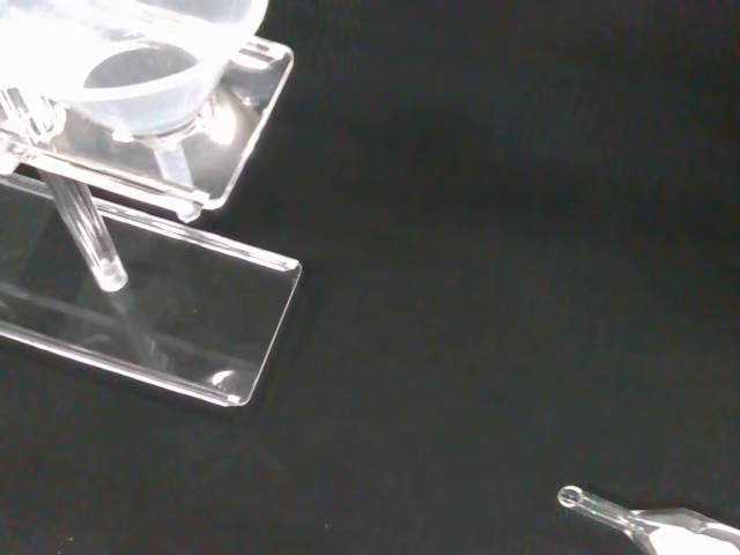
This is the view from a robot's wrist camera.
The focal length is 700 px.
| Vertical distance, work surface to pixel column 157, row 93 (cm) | 21.5 |
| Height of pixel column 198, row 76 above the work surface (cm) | 21.8 |
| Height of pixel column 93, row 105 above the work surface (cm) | 21.0 |
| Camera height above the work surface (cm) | 37.9 |
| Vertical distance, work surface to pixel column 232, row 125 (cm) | 18.5 |
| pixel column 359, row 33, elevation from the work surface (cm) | 0.0 |
